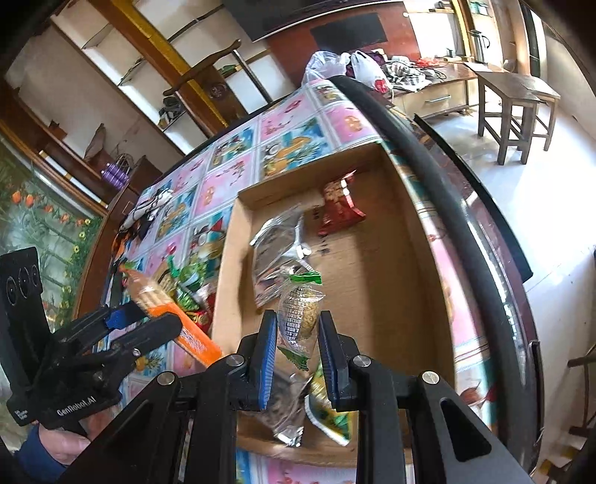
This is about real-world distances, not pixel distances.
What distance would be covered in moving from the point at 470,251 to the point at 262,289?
0.207 metres

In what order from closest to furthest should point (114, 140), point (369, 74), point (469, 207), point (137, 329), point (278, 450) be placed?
1. point (137, 329)
2. point (278, 450)
3. point (469, 207)
4. point (369, 74)
5. point (114, 140)

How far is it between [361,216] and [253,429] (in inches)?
9.53

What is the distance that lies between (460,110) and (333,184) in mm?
1788

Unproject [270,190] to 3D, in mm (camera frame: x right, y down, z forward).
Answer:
(-32, -89, 295)

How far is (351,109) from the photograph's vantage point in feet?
1.108

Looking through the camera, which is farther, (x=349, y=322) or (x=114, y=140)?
(x=114, y=140)

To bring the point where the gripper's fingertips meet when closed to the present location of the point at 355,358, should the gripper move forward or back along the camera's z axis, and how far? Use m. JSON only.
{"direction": "back", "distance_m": 0.051}

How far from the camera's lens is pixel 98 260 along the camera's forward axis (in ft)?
3.367

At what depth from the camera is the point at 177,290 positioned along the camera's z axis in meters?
0.267

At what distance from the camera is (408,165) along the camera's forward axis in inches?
9.54

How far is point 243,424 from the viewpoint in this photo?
0.187 m

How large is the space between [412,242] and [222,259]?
0.204 m

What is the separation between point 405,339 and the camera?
16.1 cm

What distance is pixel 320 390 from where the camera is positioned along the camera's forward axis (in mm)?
151

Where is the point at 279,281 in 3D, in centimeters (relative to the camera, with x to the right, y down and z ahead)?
(-1.5, 2.4, 22.6)

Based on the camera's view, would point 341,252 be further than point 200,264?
No

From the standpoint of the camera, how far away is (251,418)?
0.186 meters

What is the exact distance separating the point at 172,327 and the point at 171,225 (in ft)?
1.292

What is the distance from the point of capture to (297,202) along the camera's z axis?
0.289m

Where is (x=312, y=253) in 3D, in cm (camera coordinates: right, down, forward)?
(1.9, -0.3, 24.1)

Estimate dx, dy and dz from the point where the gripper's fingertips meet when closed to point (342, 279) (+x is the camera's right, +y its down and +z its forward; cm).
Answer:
(4.4, -1.6, 8.2)

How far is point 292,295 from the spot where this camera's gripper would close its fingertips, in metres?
0.022

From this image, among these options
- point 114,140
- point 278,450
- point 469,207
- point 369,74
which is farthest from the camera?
point 114,140

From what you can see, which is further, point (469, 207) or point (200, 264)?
point (200, 264)

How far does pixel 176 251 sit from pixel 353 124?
380 mm

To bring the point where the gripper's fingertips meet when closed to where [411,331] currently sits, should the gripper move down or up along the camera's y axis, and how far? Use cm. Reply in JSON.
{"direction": "down", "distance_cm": 2.4}
